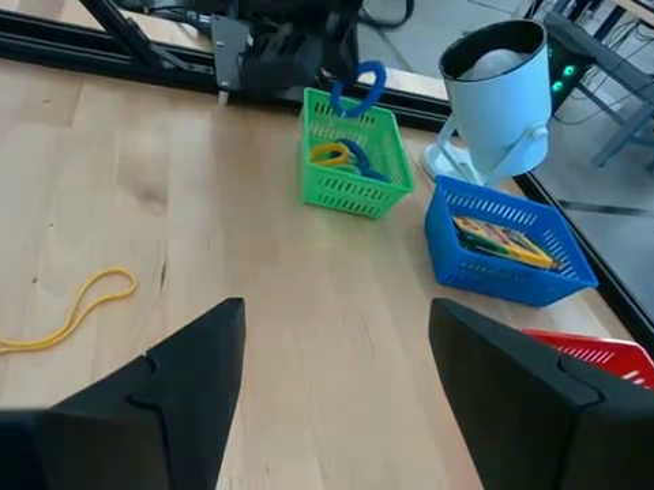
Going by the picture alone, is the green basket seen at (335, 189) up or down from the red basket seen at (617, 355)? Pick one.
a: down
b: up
b: up
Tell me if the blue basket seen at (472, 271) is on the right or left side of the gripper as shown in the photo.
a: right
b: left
a: right
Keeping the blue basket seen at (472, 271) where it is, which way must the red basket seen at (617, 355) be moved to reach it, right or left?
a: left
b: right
a: left
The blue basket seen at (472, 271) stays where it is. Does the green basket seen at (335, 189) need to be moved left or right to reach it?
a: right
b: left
a: right
